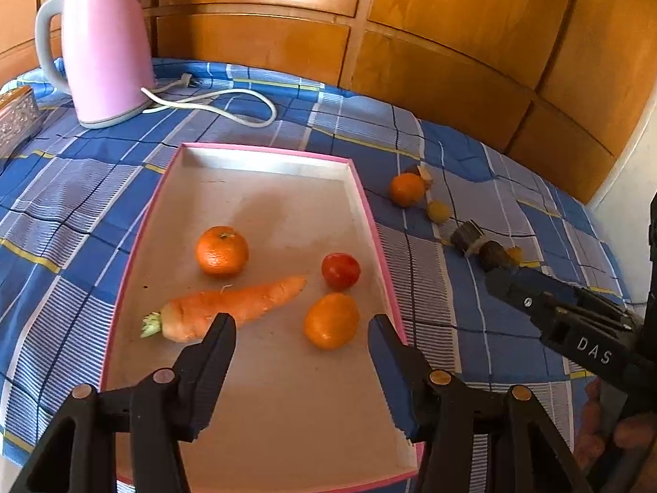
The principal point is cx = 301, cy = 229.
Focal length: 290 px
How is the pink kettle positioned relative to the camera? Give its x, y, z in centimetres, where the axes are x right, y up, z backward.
(-26.7, 26.8, -26.6)
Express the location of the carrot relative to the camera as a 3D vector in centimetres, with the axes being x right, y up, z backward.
(-7.0, -4.7, -16.3)
